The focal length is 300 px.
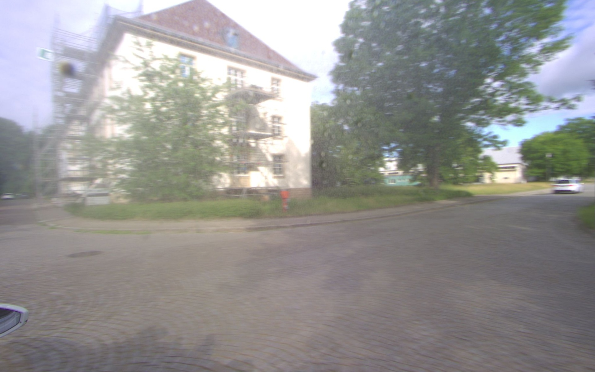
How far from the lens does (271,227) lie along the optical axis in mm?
11755

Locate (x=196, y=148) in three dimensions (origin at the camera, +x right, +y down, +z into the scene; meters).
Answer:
(-5.95, -2.47, 17.85)

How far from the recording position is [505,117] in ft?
95.2

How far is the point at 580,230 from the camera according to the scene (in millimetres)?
9397

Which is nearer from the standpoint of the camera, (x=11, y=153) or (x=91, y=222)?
(x=91, y=222)

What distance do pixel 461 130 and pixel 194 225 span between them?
2315cm

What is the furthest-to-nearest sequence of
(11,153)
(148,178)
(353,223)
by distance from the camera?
(11,153) > (148,178) > (353,223)

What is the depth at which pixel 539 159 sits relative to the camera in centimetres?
7963

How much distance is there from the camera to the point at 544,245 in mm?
7140

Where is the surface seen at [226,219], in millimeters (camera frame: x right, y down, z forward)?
(-3074, 1168, 13149)

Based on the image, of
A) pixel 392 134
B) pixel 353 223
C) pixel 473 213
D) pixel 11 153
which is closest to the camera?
pixel 353 223

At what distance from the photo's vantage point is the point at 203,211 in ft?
43.6

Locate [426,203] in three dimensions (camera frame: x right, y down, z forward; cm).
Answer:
(857, 76, 2030)

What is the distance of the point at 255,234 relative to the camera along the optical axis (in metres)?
10.0

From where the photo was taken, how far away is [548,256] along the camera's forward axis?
239 inches

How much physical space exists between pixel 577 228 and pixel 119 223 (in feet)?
55.3

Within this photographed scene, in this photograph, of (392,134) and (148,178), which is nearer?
(148,178)

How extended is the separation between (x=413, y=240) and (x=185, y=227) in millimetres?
8074

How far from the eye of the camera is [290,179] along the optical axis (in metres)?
29.8

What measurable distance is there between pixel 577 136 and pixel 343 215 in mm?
92320

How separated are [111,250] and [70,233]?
5298 mm

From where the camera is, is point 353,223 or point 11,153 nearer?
point 353,223

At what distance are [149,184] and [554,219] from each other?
19.7 meters
